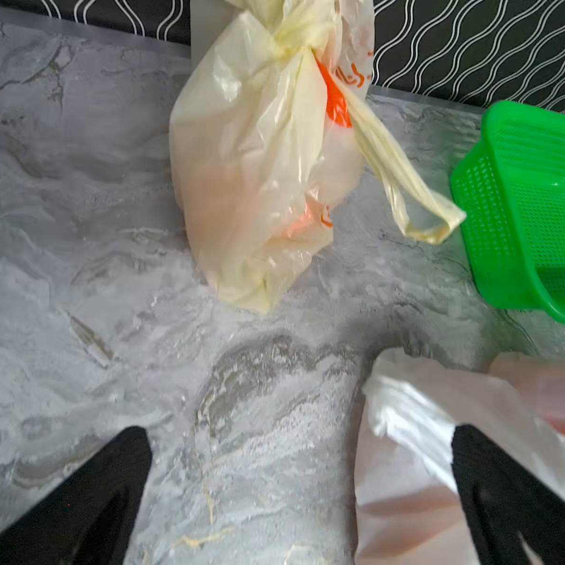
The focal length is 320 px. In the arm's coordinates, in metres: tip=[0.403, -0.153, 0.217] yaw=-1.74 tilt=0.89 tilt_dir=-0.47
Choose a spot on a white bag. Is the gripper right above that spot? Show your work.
White bag: pixel (397, 495)
Spot straight below the gripper: (224, 415)
Gap right in the image ≈ 0.130 m
Gap up in the image ≈ -0.054 m
Image right, in the arm's axes = (cos(yaw), sin(yaw)) = (cos(-1.74), sin(-1.74)) = (-0.168, -0.986)
Image up, in the arm's axes = (-sin(yaw), cos(yaw)) = (0.986, -0.168)
Move = gap right * image right + gap up * image up = 0.130 * (-0.168, -0.986) + (-0.054) * (0.986, -0.168) = (-0.075, -0.119) m
New position = tip + move = (0.403, -0.153) + (-0.075, -0.119) = (0.328, -0.272) m
Distance to move = sqrt((-0.075)^2 + (-0.119)^2) = 0.141 m
Lined up (within 0.02 m)? 0.141 >= 0.02, so no
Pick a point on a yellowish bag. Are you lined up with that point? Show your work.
Yellowish bag: pixel (275, 128)
Spot straight below the gripper: (224, 415)
Gap right in the image ≈ 0.000 m
Gap up in the image ≈ 0.160 m
Image right, in the arm's axes = (cos(yaw), sin(yaw)) = (cos(-1.74), sin(-1.74)) = (-0.168, -0.986)
Image up, in the arm's axes = (-sin(yaw), cos(yaw)) = (0.986, -0.168)
Move = gap right * image right + gap up * image up = 0.000 * (-0.168, -0.986) + 0.160 * (0.986, -0.168) = (0.158, -0.027) m
New position = tip + move = (0.403, -0.153) + (0.158, -0.027) = (0.561, -0.180) m
Distance to move = sqrt(0.158^2 + (-0.027)^2) = 0.160 m
Lined up (within 0.02 m)? 0.160 >= 0.02, so no
